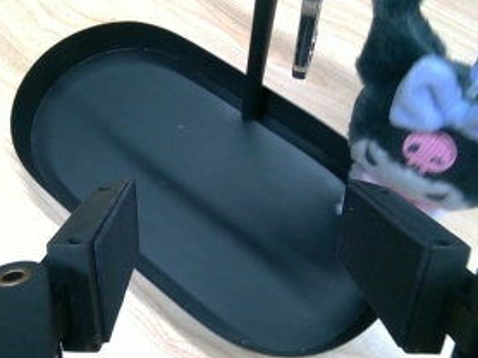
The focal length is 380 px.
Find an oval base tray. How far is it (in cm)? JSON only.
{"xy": [128, 112], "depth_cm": 29.7}
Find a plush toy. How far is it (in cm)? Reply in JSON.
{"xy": [456, 128], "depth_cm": 14.7}
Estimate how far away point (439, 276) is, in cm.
6.9
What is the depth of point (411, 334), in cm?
7.3
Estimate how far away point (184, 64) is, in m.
0.31
